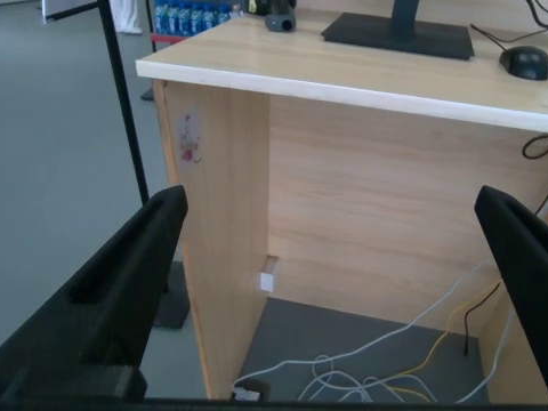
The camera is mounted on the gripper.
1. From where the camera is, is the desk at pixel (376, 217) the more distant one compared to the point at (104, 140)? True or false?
False
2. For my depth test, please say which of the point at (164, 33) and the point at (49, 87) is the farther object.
point at (49, 87)
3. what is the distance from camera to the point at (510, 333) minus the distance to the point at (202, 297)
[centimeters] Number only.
19.5
